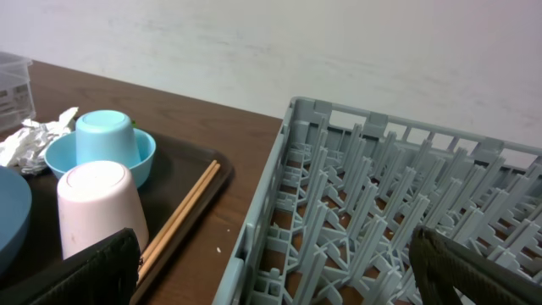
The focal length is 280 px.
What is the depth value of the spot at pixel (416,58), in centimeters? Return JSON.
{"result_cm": 51.0}

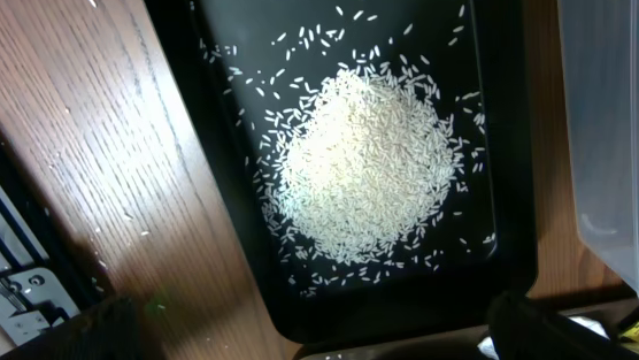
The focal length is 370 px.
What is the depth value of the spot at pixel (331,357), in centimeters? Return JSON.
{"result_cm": 33.4}

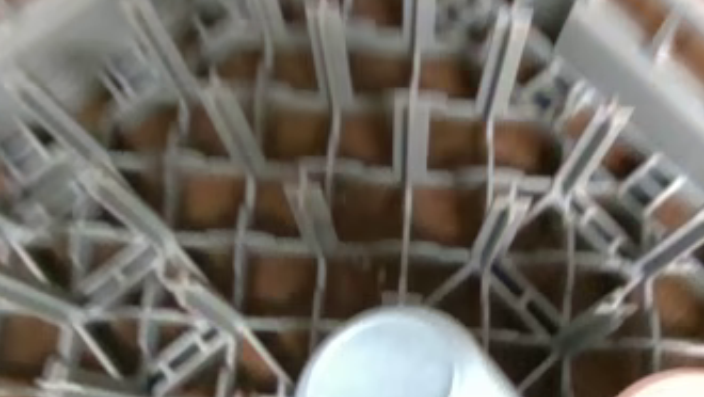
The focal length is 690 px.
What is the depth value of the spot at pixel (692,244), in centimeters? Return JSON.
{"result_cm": 25.6}

